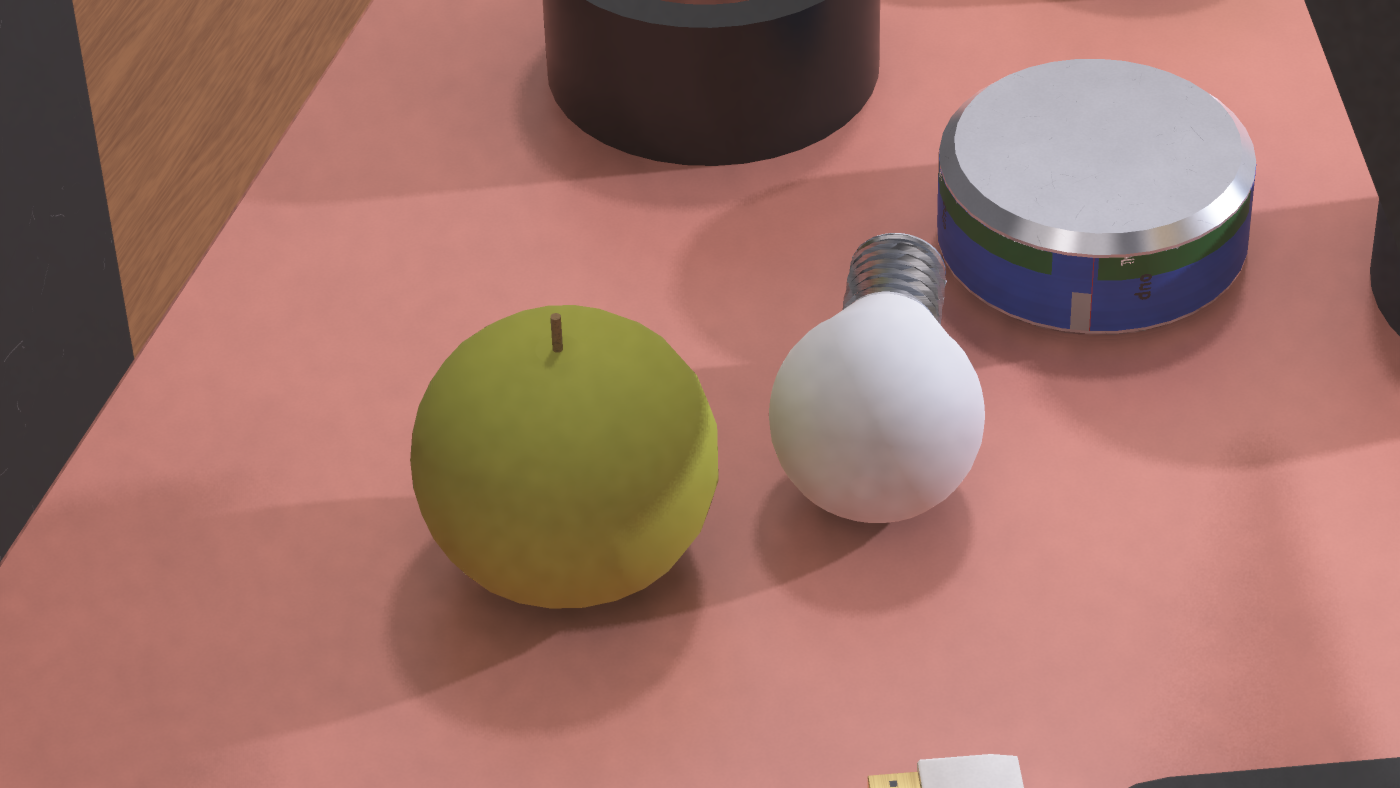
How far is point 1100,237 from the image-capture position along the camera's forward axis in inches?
36.55

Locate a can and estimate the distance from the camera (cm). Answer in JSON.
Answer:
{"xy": [1095, 196], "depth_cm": 94.0}

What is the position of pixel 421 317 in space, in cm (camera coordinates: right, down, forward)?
(-7.5, -2.1, 96.4)

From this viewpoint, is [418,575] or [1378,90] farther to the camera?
[418,575]

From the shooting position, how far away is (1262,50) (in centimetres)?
104.6

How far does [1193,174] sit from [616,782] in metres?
0.239

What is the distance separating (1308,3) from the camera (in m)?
0.862

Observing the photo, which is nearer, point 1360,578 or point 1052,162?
point 1360,578

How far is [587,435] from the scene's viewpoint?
83.3cm

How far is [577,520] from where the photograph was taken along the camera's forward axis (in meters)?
0.835

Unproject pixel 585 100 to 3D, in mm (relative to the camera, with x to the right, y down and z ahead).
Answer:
(-33, -84, 1016)

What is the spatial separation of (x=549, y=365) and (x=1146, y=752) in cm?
16.8

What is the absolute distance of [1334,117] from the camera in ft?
3.348

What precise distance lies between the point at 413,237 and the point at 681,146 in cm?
8.1

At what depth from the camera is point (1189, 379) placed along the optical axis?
937 millimetres

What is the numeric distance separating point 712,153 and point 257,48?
5.219ft

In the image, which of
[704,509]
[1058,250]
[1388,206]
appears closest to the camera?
[1388,206]

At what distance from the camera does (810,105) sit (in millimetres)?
1008
